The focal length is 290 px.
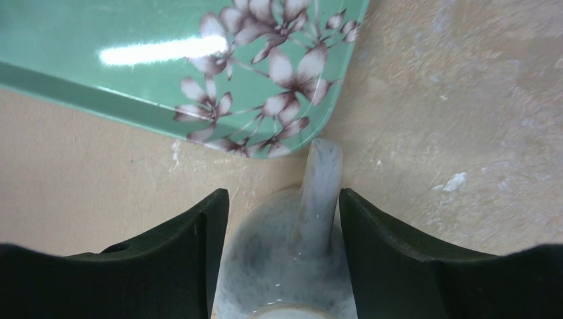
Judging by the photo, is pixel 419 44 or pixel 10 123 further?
pixel 10 123

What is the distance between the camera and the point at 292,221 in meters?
0.136

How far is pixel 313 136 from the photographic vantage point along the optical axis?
163 millimetres

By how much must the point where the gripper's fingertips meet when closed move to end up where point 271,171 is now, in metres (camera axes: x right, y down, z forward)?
(-0.009, -0.011, 0.048)

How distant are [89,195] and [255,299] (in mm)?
173

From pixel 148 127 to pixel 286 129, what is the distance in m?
0.084

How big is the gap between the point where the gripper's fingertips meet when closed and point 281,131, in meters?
0.047

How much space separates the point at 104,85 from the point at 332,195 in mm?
162

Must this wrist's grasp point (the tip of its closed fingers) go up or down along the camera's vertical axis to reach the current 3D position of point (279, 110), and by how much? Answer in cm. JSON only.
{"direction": "up", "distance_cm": 4.8}

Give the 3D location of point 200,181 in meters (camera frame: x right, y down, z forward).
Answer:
(-0.062, 0.012, 0.207)

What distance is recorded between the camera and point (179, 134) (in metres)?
0.173

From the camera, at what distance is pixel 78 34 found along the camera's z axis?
0.172 meters

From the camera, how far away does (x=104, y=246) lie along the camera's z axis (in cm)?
24.2

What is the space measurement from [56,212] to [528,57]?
0.343 m

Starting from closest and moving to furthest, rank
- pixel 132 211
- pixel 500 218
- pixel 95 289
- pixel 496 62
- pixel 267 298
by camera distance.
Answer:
1. pixel 95 289
2. pixel 267 298
3. pixel 496 62
4. pixel 500 218
5. pixel 132 211

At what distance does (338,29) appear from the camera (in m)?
0.154

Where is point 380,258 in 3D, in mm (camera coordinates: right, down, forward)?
(28, 28, 85)

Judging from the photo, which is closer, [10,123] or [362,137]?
[362,137]

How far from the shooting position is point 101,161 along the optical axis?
20.9 centimetres

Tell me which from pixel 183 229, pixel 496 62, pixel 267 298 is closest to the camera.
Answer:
pixel 183 229

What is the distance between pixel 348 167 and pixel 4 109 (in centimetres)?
24.3

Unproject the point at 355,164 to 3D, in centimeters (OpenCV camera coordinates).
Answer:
(4.5, 0.0, 18.9)

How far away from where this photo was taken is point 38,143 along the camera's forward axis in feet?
0.687

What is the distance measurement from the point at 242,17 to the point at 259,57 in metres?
0.023

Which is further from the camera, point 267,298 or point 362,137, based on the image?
point 362,137

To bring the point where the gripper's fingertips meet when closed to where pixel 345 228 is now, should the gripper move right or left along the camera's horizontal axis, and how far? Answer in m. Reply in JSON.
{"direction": "right", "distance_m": 0.028}

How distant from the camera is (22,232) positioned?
0.806 ft
